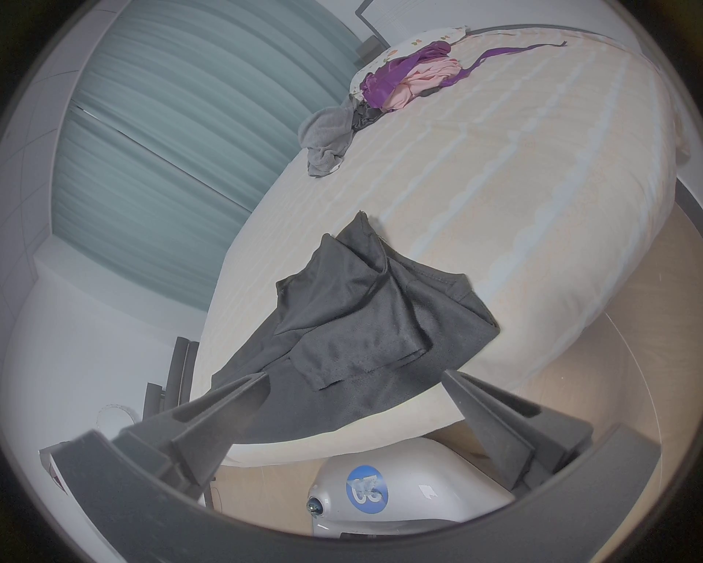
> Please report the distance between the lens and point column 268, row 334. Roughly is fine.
I'd estimate 304 mm.
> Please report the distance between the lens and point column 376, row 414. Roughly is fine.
I'd estimate 135 mm.
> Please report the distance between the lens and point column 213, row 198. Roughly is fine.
I'd estimate 1375 mm.
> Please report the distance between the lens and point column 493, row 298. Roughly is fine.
I'd estimate 115 mm.
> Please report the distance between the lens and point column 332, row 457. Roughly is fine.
I'd estimate 166 mm.
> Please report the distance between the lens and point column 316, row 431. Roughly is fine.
I'd estimate 160 mm.
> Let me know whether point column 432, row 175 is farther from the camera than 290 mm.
Nope.
